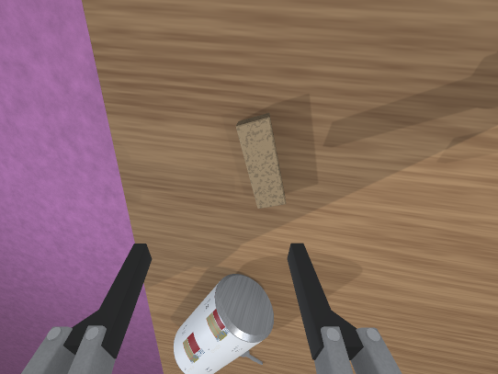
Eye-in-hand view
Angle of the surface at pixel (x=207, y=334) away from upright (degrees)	49
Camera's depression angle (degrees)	62
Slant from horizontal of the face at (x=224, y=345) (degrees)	11
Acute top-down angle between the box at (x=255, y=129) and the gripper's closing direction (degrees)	74
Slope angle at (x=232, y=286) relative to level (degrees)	90
